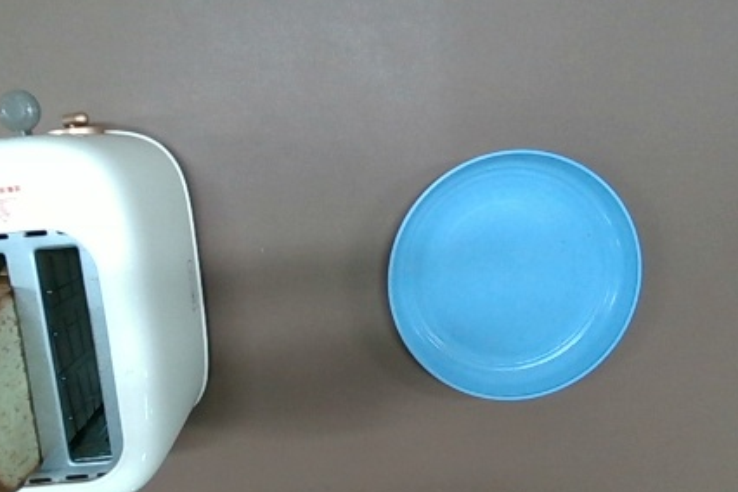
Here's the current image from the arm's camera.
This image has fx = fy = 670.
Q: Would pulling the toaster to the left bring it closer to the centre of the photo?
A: no
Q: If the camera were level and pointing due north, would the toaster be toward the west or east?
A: west
